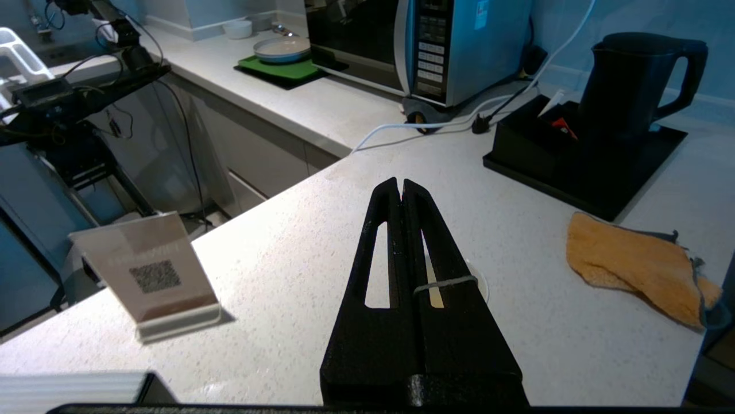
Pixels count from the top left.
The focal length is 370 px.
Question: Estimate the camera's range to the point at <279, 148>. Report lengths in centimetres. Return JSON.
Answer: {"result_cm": 109.8}

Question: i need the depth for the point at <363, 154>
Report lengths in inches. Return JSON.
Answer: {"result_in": 30.0}

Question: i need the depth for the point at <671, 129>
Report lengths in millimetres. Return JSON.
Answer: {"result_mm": 744}

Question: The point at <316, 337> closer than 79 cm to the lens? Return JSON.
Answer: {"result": true}

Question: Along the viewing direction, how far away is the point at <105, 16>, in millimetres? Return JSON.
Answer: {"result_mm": 1271}

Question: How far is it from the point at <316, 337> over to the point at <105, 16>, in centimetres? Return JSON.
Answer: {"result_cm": 142.6}

